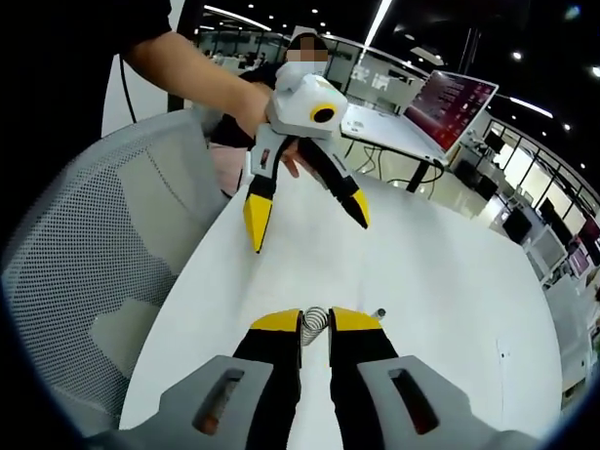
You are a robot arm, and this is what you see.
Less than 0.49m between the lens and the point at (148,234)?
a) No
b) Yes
b

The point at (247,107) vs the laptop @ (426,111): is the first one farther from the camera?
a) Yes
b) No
b

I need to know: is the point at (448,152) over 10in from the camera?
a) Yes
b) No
a

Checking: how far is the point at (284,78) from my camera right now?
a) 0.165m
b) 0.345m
a

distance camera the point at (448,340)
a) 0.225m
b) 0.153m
a

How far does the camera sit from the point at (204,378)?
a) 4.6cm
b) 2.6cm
a

